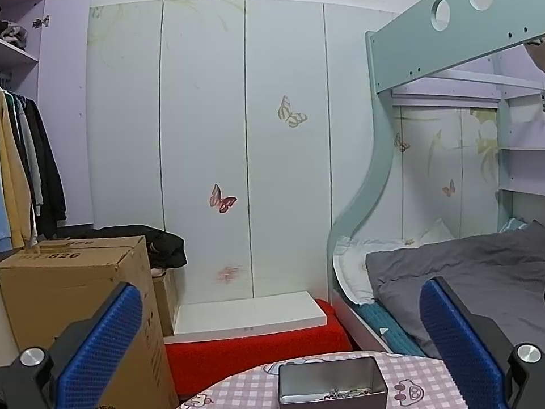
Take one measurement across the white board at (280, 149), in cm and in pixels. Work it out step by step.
True span ≈ 38.1 cm
Edges: (247, 150), (329, 148)
Span in pixels = sqrt((329 - 247)^2 + (150 - 148)^2) = 82 px
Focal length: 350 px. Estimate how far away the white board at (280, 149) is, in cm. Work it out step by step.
Depth = focal length * true span / span in pixels = 350 * 38.1 / 82 = 162.6 cm
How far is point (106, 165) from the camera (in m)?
1.45
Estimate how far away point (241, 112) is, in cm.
155.8
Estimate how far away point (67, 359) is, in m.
0.07
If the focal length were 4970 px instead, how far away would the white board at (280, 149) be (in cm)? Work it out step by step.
Depth = focal length * true span / span in pixels = 4970 * 38.1 / 82 = 2309.2 cm
